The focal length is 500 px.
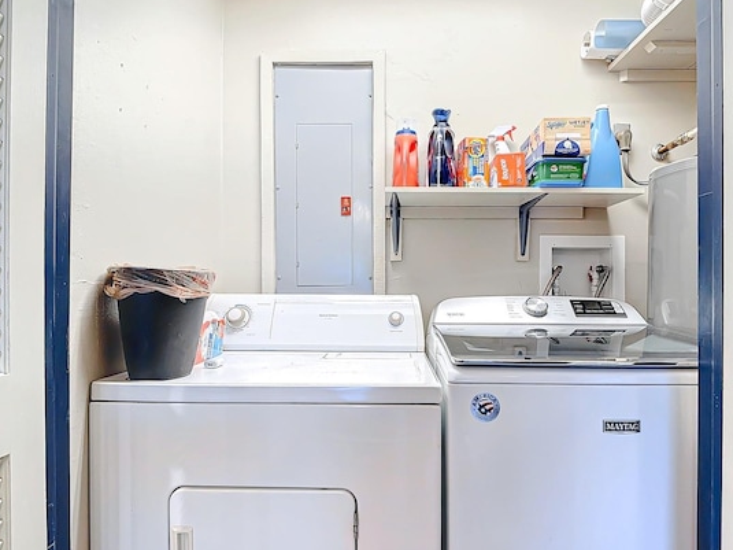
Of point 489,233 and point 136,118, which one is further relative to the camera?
point 489,233

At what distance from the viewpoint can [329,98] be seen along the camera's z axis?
2082mm

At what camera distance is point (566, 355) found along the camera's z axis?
1165 mm

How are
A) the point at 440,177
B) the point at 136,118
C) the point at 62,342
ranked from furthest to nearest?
the point at 440,177
the point at 136,118
the point at 62,342

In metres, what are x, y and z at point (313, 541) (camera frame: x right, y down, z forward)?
(-0.12, 0.60, 1.12)

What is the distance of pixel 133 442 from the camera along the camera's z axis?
3.78ft

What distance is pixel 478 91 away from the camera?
205 centimetres

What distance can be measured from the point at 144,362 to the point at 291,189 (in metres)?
1.08

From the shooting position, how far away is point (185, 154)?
68.2 inches

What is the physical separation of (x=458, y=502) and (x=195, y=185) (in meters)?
1.37

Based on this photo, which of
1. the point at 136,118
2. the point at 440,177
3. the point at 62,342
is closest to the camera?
the point at 62,342

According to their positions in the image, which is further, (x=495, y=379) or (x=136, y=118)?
(x=136, y=118)

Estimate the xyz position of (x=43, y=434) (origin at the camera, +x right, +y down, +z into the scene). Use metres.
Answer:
(-0.62, 0.31, 0.97)

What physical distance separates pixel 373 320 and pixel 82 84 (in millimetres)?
1064

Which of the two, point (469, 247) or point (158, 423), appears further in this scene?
point (469, 247)

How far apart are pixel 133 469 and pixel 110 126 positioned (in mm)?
832

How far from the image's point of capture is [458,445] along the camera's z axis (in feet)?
3.60

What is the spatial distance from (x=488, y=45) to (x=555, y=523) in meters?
1.78

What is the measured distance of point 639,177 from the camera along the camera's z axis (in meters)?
2.02

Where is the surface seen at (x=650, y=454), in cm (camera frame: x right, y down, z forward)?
(63, 40, 108)

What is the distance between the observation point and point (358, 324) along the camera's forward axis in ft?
5.68

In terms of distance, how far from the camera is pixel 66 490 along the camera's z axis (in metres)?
1.06

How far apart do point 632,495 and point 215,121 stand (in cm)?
189
